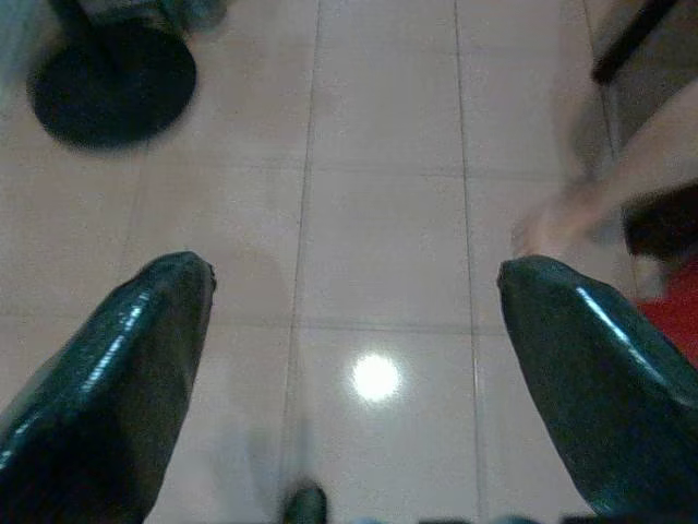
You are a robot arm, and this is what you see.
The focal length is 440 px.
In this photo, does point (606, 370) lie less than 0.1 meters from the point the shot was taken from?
Yes
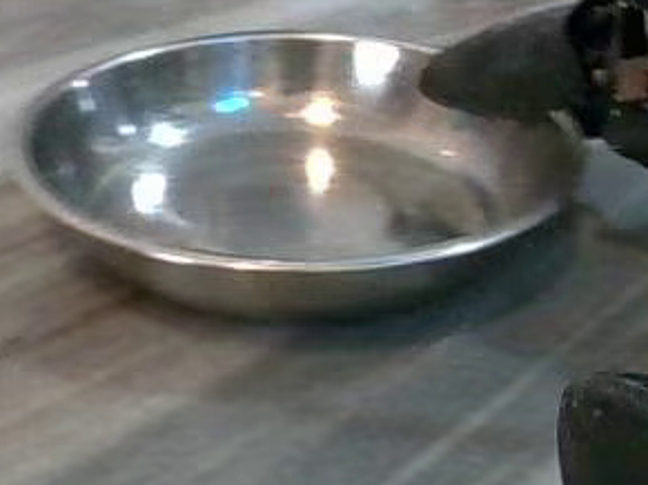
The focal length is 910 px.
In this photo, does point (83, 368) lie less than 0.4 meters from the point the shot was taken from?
Yes
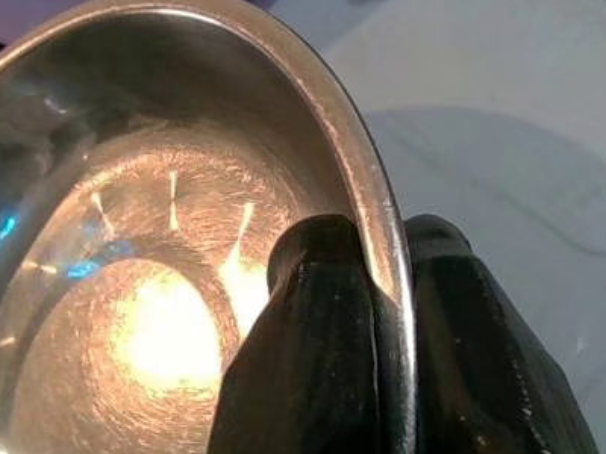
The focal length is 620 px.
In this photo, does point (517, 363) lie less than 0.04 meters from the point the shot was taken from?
No
